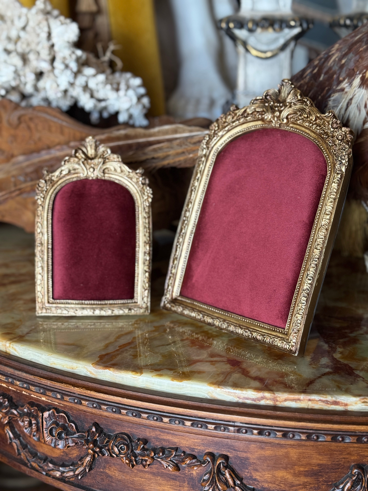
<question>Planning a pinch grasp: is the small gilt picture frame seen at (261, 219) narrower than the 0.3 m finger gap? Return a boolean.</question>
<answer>True</answer>
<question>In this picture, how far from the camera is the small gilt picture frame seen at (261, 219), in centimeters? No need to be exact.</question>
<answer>About 62 cm</answer>
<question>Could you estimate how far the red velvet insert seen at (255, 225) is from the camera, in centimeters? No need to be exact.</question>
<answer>About 62 cm</answer>
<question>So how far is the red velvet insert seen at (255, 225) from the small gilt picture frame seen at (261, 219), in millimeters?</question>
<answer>About 8 mm</answer>
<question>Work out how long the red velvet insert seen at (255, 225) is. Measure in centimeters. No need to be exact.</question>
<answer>About 16 cm</answer>
